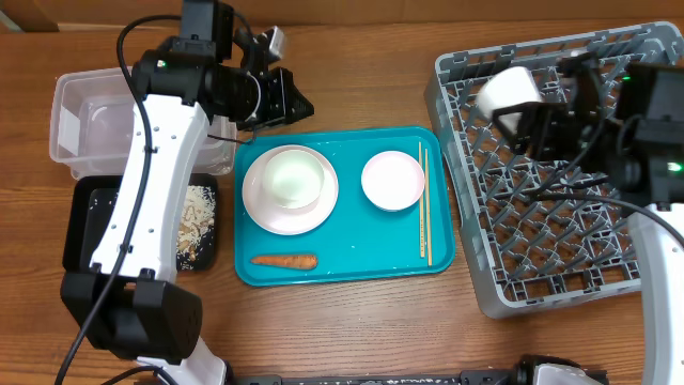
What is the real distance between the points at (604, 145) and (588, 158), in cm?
3.0
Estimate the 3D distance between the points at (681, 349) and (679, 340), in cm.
0.7
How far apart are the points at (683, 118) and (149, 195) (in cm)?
51.8
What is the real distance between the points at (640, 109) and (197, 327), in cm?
50.8
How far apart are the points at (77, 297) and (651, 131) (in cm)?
56.0
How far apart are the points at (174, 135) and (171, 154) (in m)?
0.020
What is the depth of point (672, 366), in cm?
39.6
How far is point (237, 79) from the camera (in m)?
0.601
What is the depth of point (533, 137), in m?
0.604
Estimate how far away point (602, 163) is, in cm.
54.2
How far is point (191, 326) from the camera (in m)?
0.489
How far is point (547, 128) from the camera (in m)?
0.579
